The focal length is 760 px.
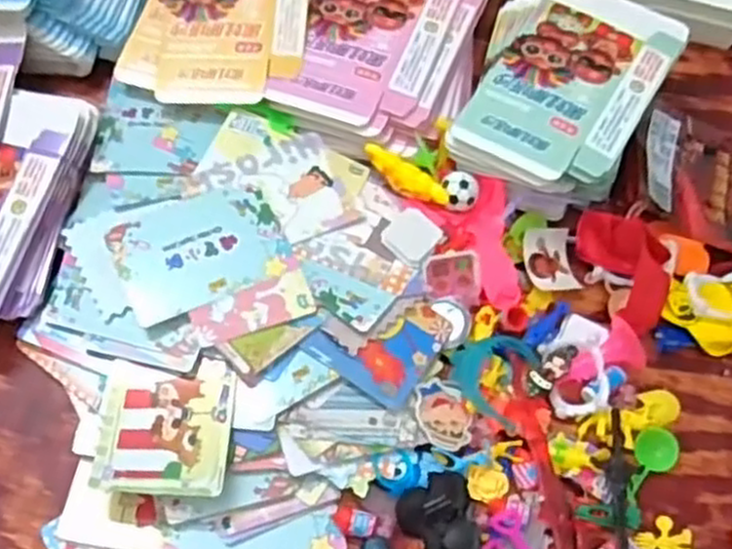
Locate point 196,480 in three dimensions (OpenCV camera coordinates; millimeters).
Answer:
(-79, 96, 344)

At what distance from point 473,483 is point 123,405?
0.178 meters

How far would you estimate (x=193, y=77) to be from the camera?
443 mm

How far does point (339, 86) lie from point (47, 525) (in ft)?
0.921

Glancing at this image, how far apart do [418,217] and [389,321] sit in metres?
0.065

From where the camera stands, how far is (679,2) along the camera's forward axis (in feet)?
1.610

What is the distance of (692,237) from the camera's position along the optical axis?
0.434m

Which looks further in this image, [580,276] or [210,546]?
[580,276]

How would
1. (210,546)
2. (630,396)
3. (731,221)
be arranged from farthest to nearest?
1. (731,221)
2. (630,396)
3. (210,546)

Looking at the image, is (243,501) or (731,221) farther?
(731,221)

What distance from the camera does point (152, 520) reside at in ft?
1.181

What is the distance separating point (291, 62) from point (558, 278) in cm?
19.5

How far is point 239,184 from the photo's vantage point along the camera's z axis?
0.418 meters

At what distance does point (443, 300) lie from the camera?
1.368 feet

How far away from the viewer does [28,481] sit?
1.201 feet

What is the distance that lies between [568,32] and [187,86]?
0.731 ft

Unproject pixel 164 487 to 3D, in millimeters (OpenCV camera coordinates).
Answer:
(-94, 99, 343)

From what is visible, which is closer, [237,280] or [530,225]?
[237,280]

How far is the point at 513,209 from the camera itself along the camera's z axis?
43.3 cm

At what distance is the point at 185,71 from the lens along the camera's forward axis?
44.4 cm

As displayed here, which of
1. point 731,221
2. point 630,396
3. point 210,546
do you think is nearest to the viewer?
point 210,546

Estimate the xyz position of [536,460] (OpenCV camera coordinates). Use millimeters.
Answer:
(84, 93, 377)

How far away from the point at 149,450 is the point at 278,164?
0.565 ft
